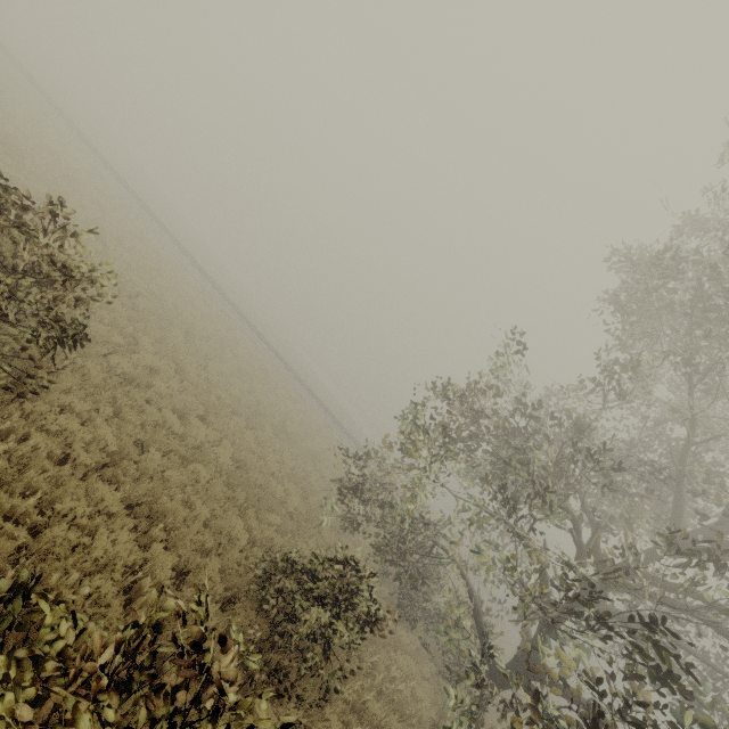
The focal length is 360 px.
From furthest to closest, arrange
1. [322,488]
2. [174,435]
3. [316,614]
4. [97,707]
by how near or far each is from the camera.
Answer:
1. [322,488]
2. [174,435]
3. [316,614]
4. [97,707]

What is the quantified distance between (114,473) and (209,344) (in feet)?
39.3

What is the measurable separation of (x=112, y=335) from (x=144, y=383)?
1.51 m

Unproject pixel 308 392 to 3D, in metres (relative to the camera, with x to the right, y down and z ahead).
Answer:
(-4.95, 2.45, 32.03)

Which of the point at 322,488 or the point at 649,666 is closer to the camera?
the point at 649,666

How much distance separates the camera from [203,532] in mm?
7594

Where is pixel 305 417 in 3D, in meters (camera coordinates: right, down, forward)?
(-4.06, 3.67, 25.23)

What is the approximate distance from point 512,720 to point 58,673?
18.3 ft

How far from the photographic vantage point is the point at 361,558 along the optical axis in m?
14.6

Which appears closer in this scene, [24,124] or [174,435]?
[174,435]

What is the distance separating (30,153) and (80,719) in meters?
22.2

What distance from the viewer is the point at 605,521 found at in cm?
958

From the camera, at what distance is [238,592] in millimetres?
7719

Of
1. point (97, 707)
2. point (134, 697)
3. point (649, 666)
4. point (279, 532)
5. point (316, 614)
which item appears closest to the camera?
point (97, 707)

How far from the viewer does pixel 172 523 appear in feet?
24.1

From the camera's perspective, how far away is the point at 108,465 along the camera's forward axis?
7531 millimetres

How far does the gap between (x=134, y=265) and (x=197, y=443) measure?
10.6 meters

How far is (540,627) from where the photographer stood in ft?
29.9

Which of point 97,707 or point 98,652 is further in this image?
point 98,652

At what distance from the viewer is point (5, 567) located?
4.54 meters

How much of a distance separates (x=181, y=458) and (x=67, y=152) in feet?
69.7

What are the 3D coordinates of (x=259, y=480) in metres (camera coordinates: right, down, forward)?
(-3.39, 3.72, 11.73)
